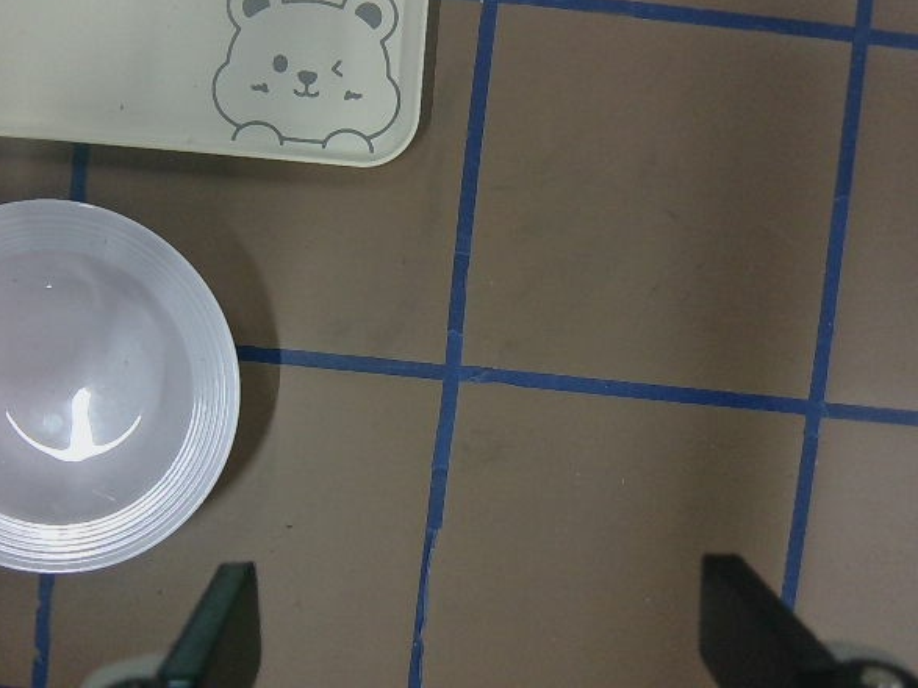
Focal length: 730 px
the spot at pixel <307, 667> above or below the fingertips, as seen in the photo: Below.
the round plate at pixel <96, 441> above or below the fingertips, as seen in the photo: Above.
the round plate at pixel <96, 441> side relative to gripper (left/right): Left.
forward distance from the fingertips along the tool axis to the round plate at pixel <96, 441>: 29.5 cm.
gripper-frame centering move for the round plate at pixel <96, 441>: Left by 21.8 cm, down by 5.7 cm.
